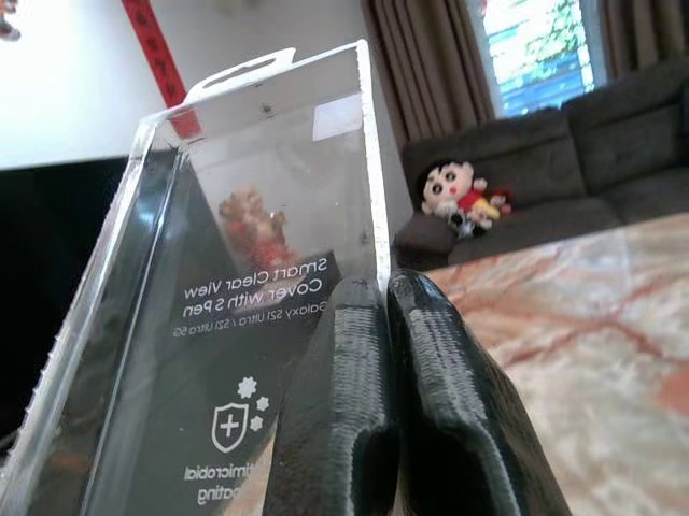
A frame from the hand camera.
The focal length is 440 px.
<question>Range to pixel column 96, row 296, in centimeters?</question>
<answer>About 12.9 cm.</answer>
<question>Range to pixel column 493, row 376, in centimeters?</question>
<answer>About 6.1 cm.</answer>
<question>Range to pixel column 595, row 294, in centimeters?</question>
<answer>About 50.5 cm.</answer>
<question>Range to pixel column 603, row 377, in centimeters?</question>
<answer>About 36.7 cm.</answer>
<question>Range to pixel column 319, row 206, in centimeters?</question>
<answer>About 14.6 cm.</answer>
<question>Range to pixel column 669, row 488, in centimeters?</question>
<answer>About 25.7 cm.</answer>
